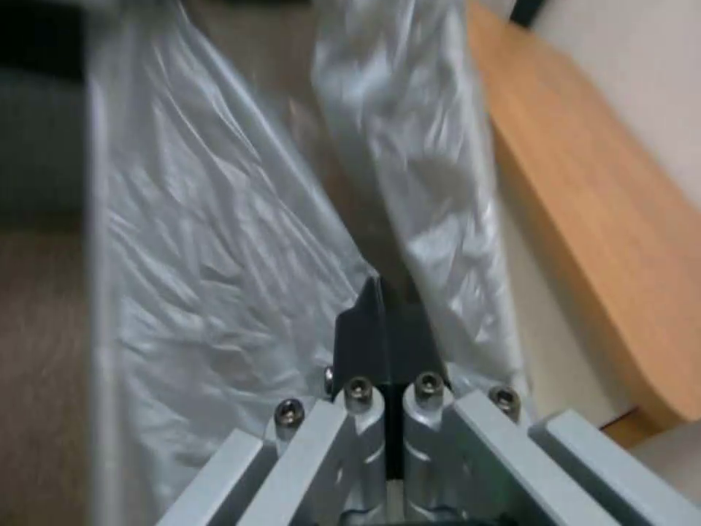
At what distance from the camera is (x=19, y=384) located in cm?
43.5

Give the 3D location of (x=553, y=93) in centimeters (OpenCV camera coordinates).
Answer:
(22.8, -14.5, 39.3)

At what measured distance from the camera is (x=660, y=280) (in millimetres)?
264

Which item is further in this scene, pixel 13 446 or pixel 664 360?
pixel 13 446

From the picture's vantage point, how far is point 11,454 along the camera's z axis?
40.3 cm

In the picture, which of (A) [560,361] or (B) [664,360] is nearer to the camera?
(B) [664,360]

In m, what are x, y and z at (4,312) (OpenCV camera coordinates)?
(-0.461, 0.046, 0.465)

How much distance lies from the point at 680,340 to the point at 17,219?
0.766 metres

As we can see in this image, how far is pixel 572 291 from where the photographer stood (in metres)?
0.219

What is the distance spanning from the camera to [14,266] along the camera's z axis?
494mm

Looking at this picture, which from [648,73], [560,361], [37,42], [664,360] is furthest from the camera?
[648,73]

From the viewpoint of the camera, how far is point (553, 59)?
48.8 cm

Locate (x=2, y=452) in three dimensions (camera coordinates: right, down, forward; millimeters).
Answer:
(-399, 160, 401)

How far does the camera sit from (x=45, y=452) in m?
0.415

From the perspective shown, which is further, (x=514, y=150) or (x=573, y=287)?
(x=514, y=150)

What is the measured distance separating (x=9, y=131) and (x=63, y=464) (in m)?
0.311

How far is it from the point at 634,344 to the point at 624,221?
0.131 m

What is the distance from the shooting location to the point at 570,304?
0.239 metres

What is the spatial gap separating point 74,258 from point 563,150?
64.5 cm

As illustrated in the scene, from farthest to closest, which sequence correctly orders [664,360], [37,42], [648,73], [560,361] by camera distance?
[648,73] → [37,42] → [560,361] → [664,360]

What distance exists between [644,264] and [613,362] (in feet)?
0.349

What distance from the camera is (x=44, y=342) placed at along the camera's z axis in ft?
1.526

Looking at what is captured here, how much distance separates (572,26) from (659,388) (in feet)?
1.714
